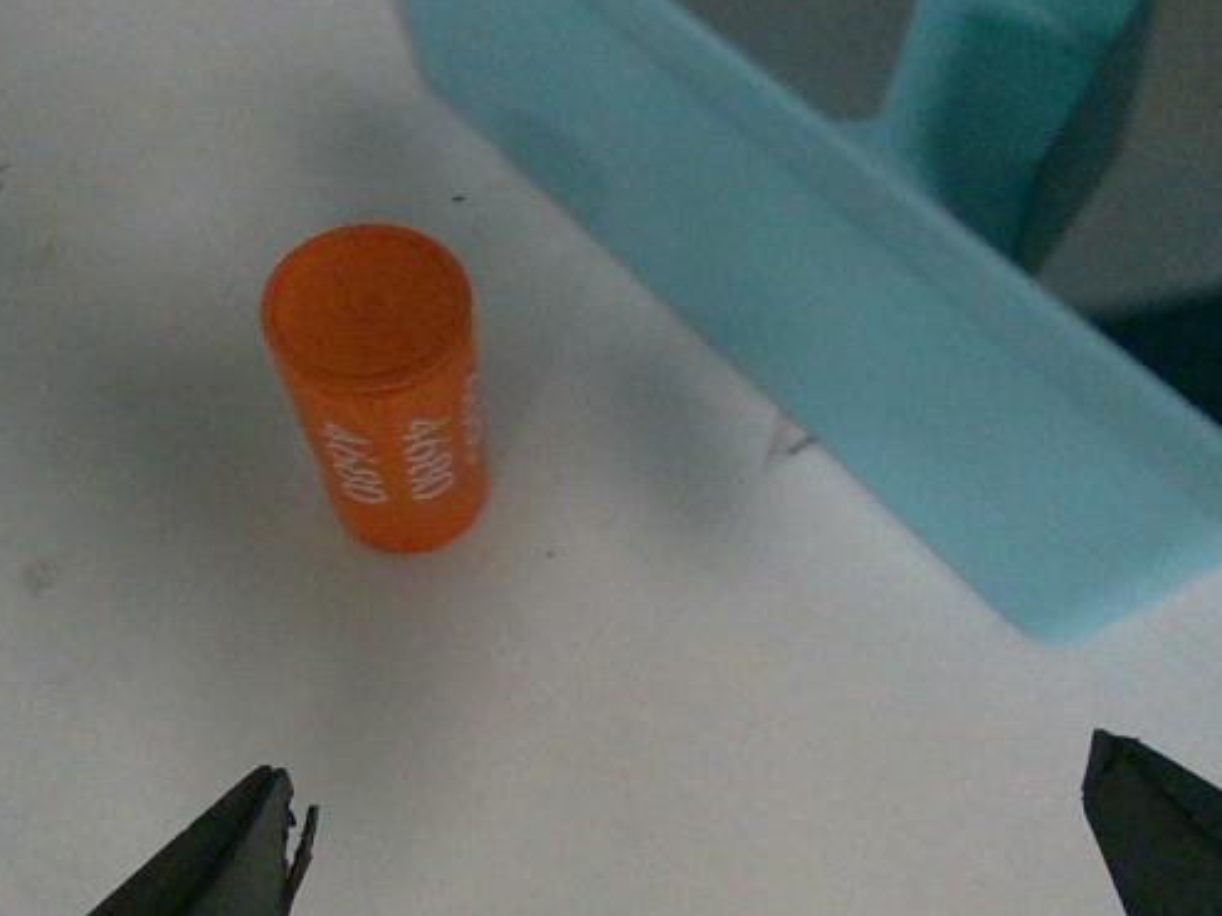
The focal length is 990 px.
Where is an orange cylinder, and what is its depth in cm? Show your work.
Location: (369, 334)
Opposite edges: (291, 397), (478, 380)
Apparent size = √((478 - 291)² + (397 - 380)²) = 188 px
Real size ≈ 4.2 cm
Depth = focal length · real size / apparent size = 990 · 4.2 / 188 = 22.1 cm
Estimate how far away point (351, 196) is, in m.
0.332
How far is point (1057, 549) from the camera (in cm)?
23.4
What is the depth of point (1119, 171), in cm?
25.4
